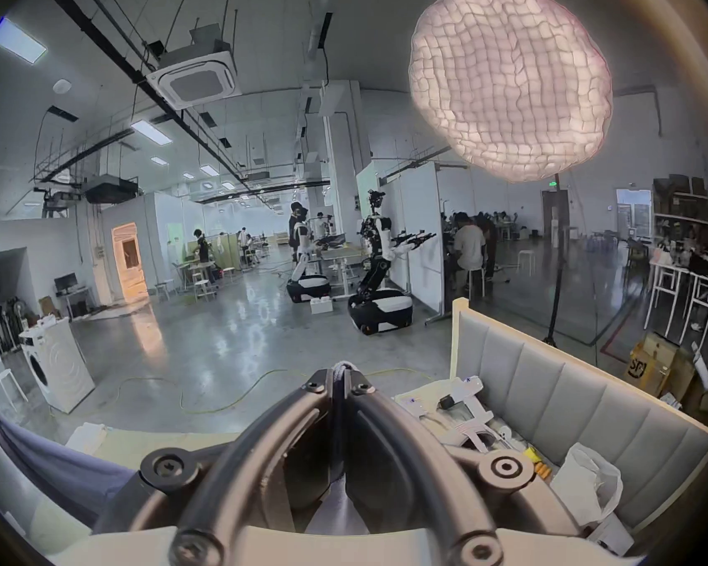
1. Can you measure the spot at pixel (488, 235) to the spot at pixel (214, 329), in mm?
4511 mm
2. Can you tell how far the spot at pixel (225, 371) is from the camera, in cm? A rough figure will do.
202 cm
